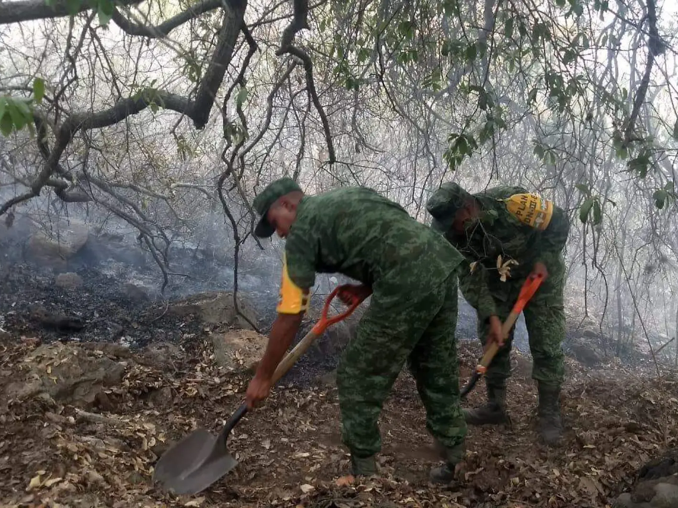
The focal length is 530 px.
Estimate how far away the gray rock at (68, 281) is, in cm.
664.6
